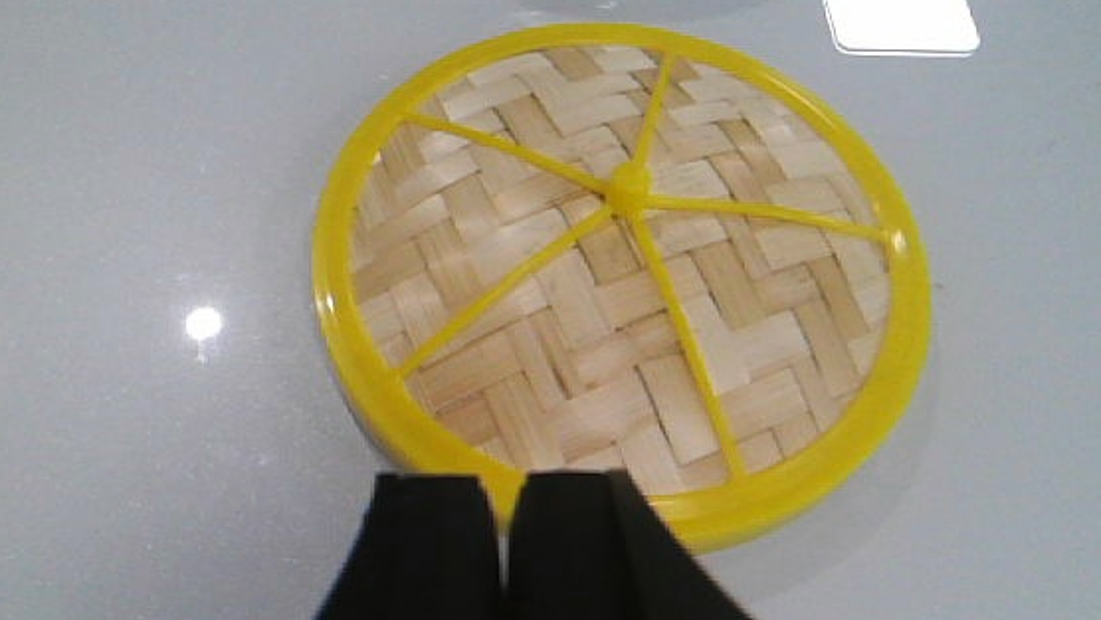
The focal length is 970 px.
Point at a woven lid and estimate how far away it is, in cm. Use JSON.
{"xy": [606, 246], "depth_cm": 32.6}
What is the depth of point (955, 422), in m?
0.339
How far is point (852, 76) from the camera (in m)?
0.426
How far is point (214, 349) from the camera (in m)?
0.343
